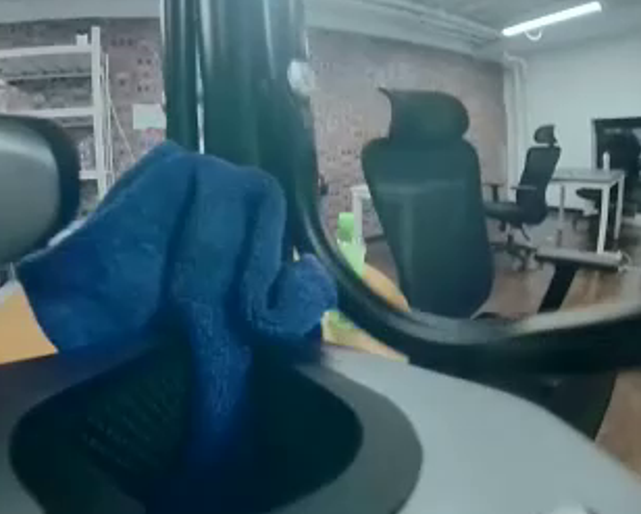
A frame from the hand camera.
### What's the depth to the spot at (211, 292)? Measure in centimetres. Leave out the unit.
9.6

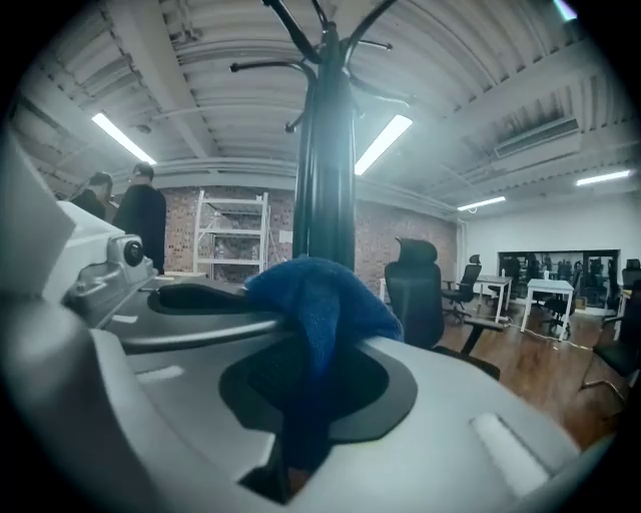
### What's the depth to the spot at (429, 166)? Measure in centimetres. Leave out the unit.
238.9

